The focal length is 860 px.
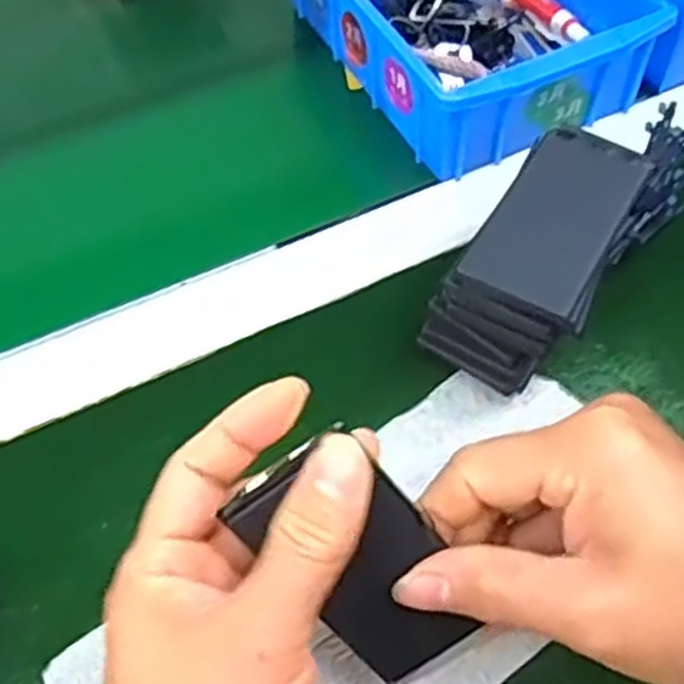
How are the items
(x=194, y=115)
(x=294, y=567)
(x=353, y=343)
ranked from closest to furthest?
(x=294, y=567)
(x=353, y=343)
(x=194, y=115)

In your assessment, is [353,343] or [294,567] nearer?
[294,567]

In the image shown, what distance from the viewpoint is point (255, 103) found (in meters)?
0.579

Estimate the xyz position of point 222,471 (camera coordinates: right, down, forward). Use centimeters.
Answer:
(-3.5, 3.8, 25.9)

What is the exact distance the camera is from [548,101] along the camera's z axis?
16.24 inches

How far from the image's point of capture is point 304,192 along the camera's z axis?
609mm

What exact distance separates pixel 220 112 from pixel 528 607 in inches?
17.01

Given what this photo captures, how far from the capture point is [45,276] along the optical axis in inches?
23.08

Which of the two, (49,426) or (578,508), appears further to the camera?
(49,426)

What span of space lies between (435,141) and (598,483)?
0.724 ft

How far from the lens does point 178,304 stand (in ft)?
1.276

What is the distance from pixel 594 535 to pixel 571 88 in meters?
0.251

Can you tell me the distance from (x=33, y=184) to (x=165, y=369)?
0.853 feet

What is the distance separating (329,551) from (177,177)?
42.3cm

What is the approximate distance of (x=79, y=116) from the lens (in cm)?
56.0

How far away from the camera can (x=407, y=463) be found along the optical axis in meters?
0.341

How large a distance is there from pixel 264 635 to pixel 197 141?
0.438 m

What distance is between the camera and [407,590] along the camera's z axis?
25.6 centimetres

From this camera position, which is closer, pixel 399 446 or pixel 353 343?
pixel 399 446

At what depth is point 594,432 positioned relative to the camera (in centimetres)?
23.9

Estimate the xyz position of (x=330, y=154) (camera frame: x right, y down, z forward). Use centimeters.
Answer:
(-0.8, -13.2, 59.4)

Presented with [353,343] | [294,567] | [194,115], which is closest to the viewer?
[294,567]

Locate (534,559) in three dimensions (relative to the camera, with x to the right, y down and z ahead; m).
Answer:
(0.053, 0.060, 0.245)
